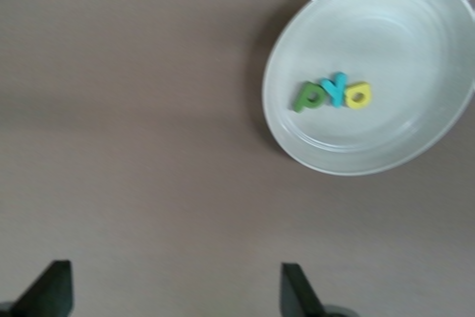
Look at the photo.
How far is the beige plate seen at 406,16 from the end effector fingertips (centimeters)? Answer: Close to 29.8 cm.
